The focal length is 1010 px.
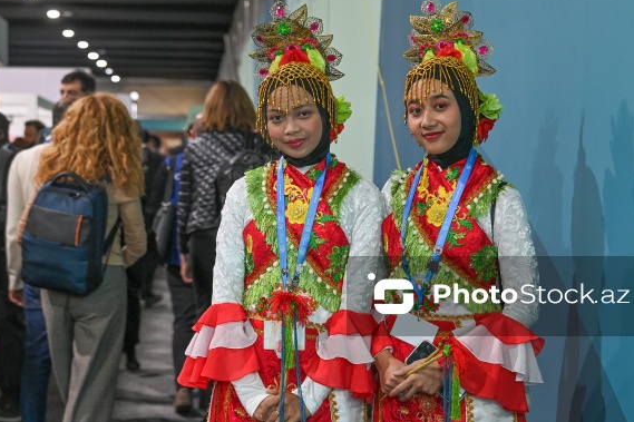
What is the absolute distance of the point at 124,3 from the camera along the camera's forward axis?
29.1 feet

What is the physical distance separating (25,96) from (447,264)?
11346mm

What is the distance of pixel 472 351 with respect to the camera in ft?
7.62

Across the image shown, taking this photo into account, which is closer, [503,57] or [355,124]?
[503,57]

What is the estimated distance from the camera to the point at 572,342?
270cm

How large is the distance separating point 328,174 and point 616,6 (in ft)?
2.63

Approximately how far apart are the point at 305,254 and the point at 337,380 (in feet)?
1.03

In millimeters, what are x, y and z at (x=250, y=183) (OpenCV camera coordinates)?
(-171, -71, 2571)

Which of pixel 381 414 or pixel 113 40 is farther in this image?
pixel 113 40

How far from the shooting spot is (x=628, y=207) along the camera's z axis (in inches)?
91.9

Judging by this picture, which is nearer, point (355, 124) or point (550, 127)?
point (550, 127)

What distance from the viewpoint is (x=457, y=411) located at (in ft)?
7.63

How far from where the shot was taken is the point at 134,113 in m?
17.9

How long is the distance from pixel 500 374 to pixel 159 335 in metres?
5.93

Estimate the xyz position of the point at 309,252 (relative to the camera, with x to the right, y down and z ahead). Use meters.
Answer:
(-0.02, 0.10, 2.46)

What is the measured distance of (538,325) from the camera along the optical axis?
9.56 ft

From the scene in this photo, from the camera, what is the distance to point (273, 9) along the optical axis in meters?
2.68

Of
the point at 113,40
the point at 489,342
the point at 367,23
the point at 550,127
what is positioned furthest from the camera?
the point at 113,40

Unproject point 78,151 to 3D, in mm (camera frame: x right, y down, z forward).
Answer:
(-898, -223, 3798)

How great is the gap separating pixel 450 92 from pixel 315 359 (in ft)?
2.37

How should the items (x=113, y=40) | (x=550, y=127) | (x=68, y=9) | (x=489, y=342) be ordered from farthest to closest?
(x=113, y=40) → (x=68, y=9) → (x=550, y=127) → (x=489, y=342)

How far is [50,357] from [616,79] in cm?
259

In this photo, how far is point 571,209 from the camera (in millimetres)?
2684
